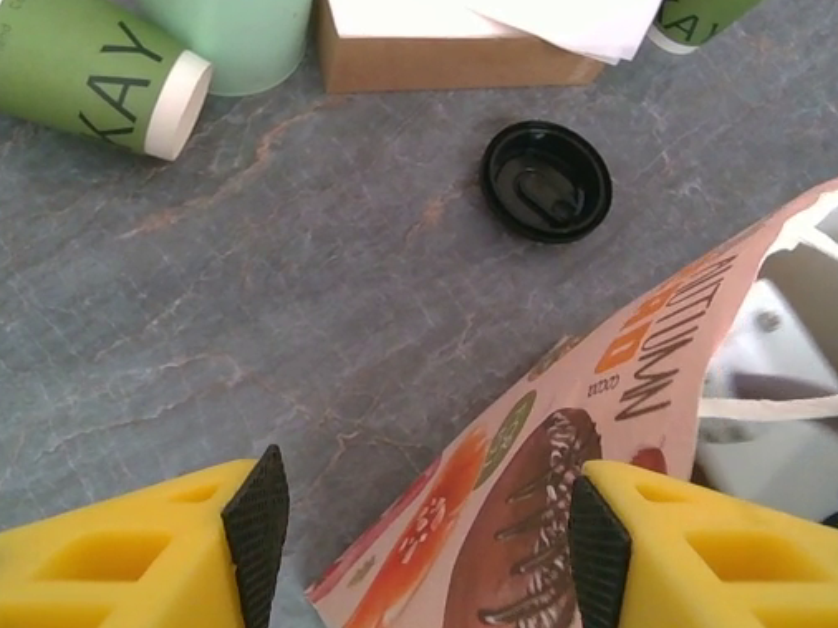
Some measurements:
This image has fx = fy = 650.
After a horizontal flip of the picture, which one should I tell a viewer is the rightmost, the loose black lid or the lidless dark green cup? Answer: the lidless dark green cup
If I exchange the positions of the lidless dark green cup and the loose black lid, which way does the loose black lid travel in this photo, right or left? Answer: left
Which side of the printed paper bag at <641, 362> would you tap to send it away from the middle of the picture, left or right? Answer: left
